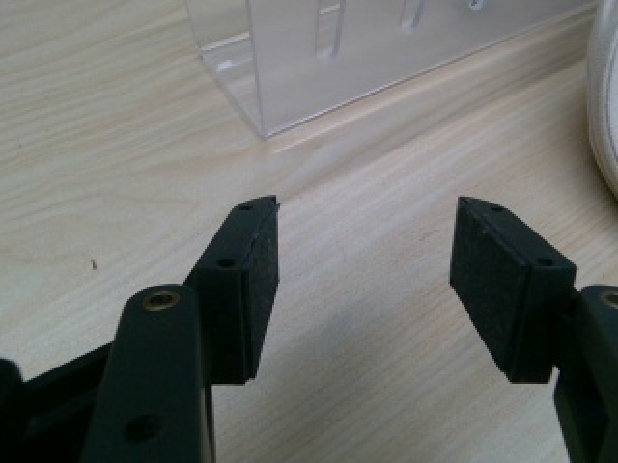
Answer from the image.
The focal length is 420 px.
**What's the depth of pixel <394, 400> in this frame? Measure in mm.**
119 mm

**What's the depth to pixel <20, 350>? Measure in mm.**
128 mm

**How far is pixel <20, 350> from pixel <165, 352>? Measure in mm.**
93 mm

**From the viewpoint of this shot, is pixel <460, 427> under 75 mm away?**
No

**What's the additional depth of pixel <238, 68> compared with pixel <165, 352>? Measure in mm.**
131 mm

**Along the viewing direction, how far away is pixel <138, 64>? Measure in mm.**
195 mm

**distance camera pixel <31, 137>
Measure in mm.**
172 mm

